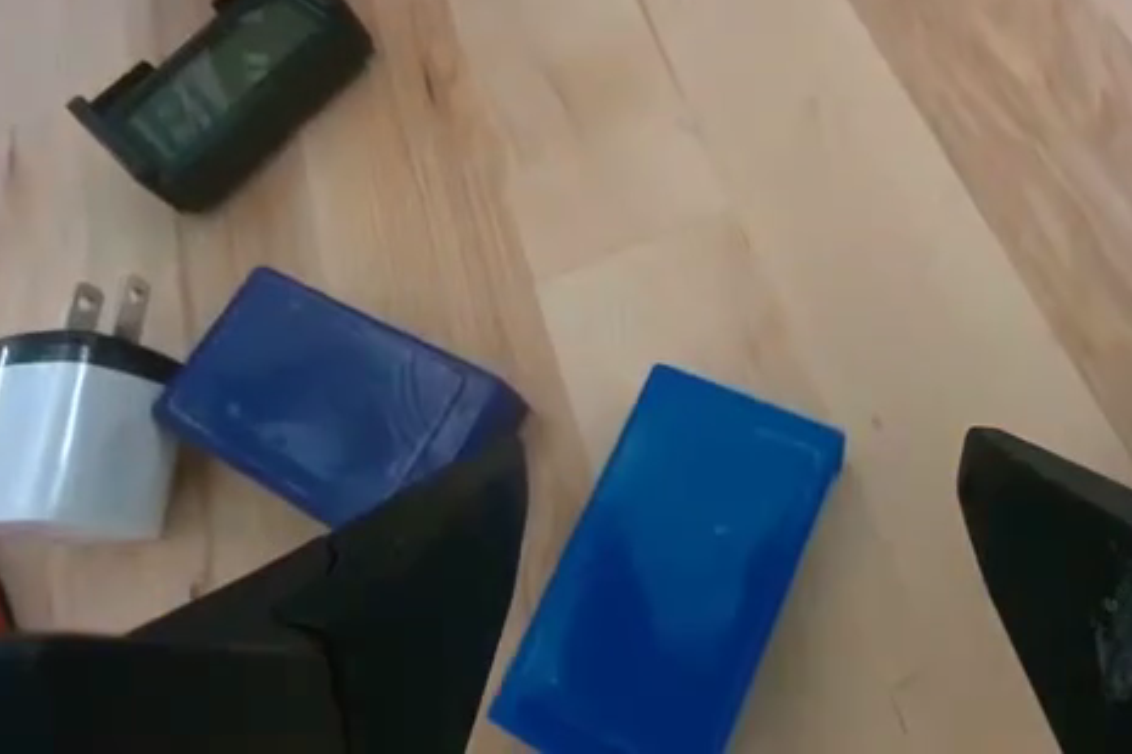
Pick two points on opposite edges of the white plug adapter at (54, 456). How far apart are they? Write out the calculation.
True size ≈ 3.6 cm
Edges: (51, 535), (59, 328)
Size in pixels = √((59 - 51)² + (535 - 328)²) = 207 px
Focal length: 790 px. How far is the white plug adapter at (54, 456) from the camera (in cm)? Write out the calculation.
Distance from the camera = focal length × true size / size in pixels = 790 × 3.6 / 207 = 13.7 cm
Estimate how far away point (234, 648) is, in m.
0.047
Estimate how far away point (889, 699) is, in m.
0.123
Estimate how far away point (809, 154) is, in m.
0.164
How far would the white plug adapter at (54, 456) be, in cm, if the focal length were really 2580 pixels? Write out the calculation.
Distance from the camera = focal length × true size / size in pixels = 2580 × 3.6 / 207 = 44.9 cm
